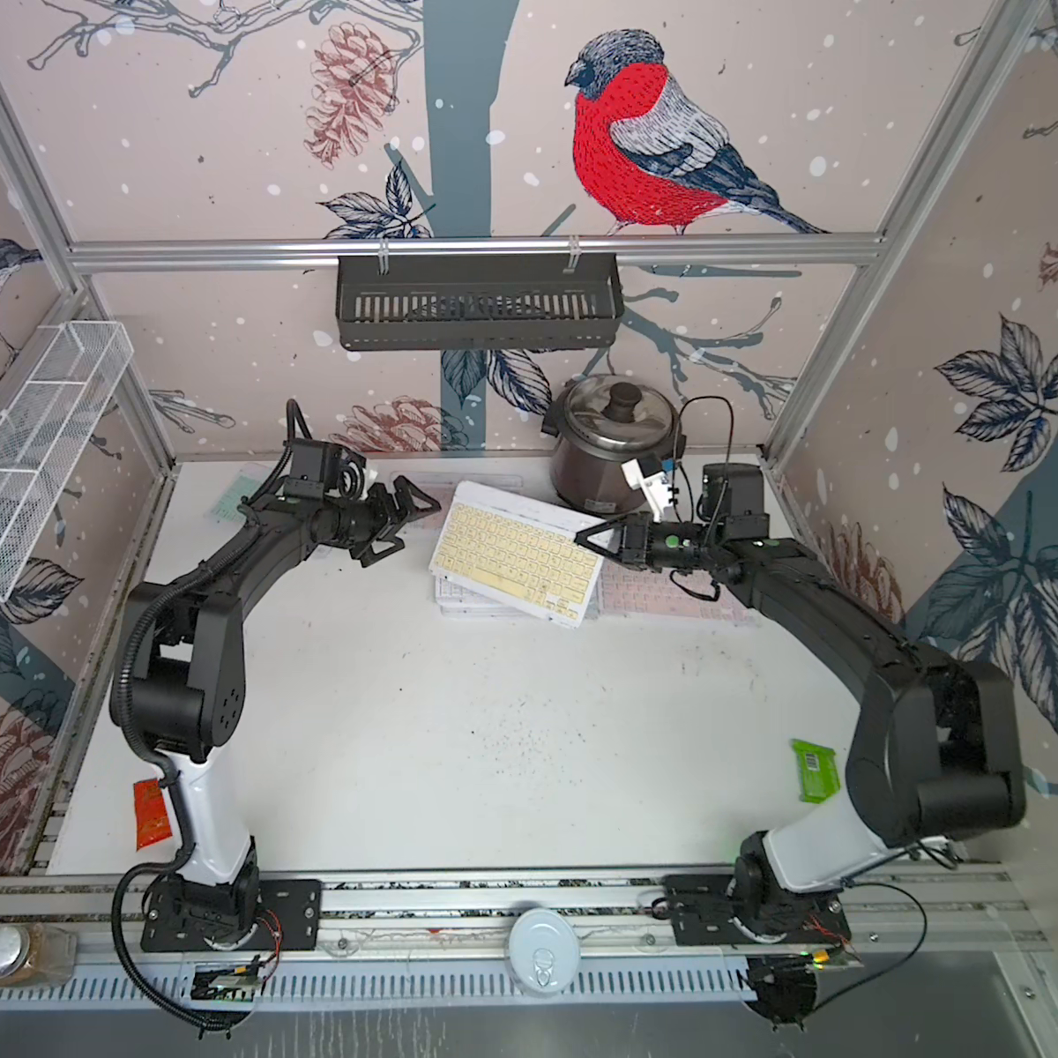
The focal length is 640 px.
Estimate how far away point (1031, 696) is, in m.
0.720
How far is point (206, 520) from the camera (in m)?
1.147
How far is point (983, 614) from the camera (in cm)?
77.9
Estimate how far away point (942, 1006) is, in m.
0.699
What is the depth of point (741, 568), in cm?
66.4
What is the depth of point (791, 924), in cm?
69.0
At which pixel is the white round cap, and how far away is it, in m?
(545, 945), 0.680 m
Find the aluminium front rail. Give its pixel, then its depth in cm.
(997, 917), 74.8 cm
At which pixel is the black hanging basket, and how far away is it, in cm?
(384, 301), 95.5 cm
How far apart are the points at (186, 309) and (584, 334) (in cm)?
62.5
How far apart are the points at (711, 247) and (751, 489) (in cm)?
42.5
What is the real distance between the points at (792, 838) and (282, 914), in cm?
56.0
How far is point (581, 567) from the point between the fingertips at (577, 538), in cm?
3.9
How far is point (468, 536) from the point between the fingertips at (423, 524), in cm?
6.8
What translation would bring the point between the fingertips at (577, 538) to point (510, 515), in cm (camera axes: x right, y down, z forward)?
-8.2, -3.0, 5.7
